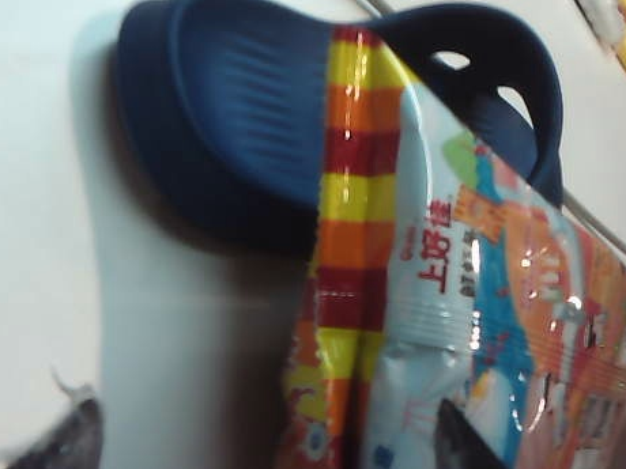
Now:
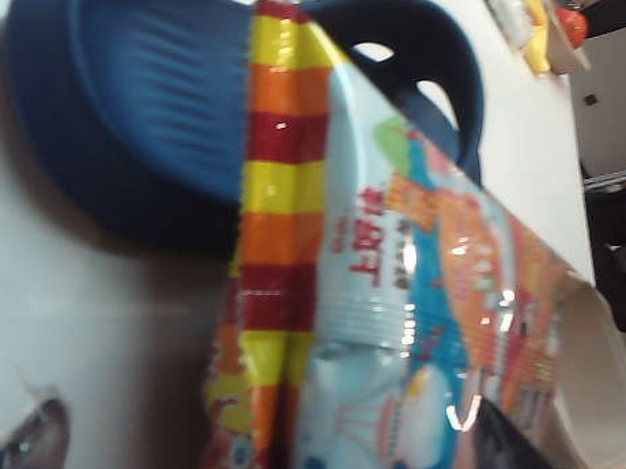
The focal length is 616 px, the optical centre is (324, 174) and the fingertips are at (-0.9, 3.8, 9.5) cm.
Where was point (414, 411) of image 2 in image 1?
[478, 410]
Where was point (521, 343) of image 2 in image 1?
[589, 353]
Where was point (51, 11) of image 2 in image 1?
[154, 36]
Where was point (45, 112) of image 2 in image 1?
[149, 127]
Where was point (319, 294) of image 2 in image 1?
[389, 297]
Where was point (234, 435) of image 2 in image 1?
[310, 422]
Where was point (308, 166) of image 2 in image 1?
[380, 179]
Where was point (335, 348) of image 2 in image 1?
[403, 348]
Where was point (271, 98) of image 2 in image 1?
[346, 116]
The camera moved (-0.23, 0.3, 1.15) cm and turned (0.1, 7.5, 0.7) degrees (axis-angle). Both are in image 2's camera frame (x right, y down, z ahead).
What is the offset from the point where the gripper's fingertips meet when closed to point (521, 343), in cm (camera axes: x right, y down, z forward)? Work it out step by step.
Same point in image 1: (589, 353)
Lens distortion: small, but the parallax is too slight for a reliable depth
Depth ≈ 15.6 cm
Right of the camera = (x − centre x) × depth / focal length = (521 − 324) × 15.6 / 616 = 5.0 cm
Down from the camera = (y − centre y) × depth / focal length = (343 − 174) × 15.6 / 616 = 4.3 cm
From the fingertips = (right, down, depth) − fingertips = (5.0, 4.3, 15.6) − (-0.9, 3.8, 9.5) = (5.9, 0.5, 6.1) cm
Between the fingers? no
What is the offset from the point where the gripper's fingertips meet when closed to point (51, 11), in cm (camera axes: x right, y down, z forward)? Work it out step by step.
Same point in image 1: (154, 36)
Lens distortion: small
Corrected for the turn = (154, 36) rotated by (-0.1, -7.5, -0.7) degrees = (62, 33)
Disparity in y = 33 − 11 = 22 px
Pixels from centre = 33 − 174 = -141 px
Depth = (focal length × move down − pixels from centre × move ahead) / disparity = (616 × 0.3 − (-141) × 1.15) / 22 = (184.8 − (-162.15)) / 22 = 346.95 / 22 = 15.8 cm
Right of the camera = (x − centre x) × depth / focal length = (51 − 324) × 15.8 / 616 = -7.0 cm
Down from the camera = (y − centre y) × depth / focal length = (11 − 174) × 15.8 / 616 = -4.2 cm
From the fingertips = (right, down, depth) − fingertips = (-7.0, -4.2, 15.8) − (-0.9, 3.8, 9.5) = (-6.1, -8.0, 6.3) cm
Between the fingers? no
